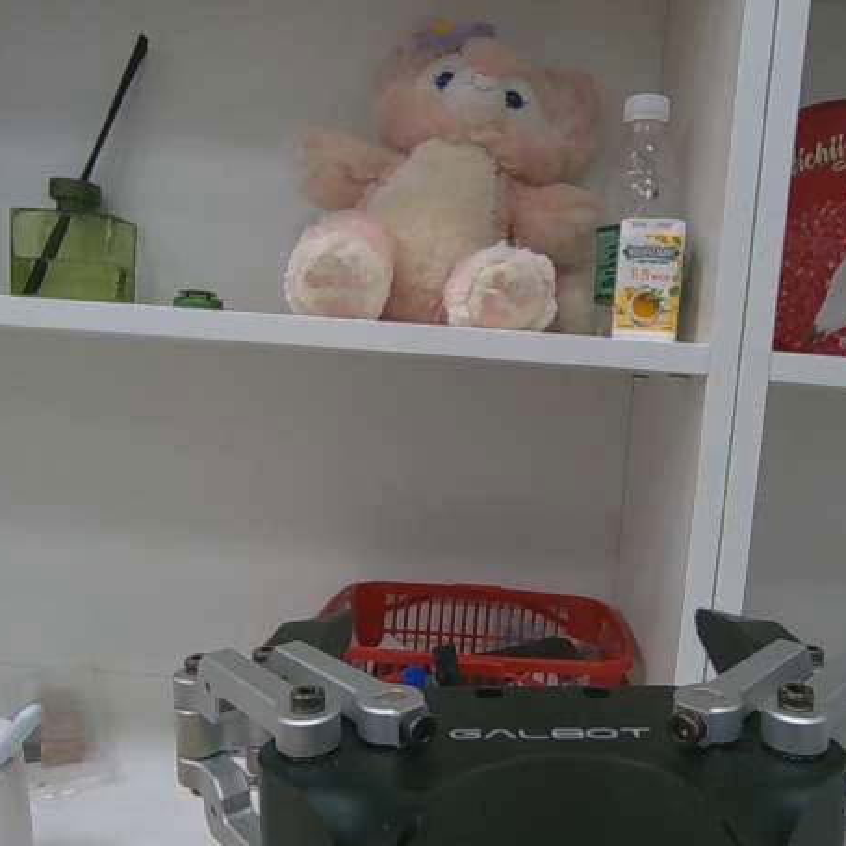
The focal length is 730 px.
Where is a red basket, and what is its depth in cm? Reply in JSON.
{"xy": [405, 620], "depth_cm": 68.8}
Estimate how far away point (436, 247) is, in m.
0.529
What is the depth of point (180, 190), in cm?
66.2
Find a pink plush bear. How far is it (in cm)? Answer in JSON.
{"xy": [459, 227], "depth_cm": 53.8}
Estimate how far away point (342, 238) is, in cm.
46.0
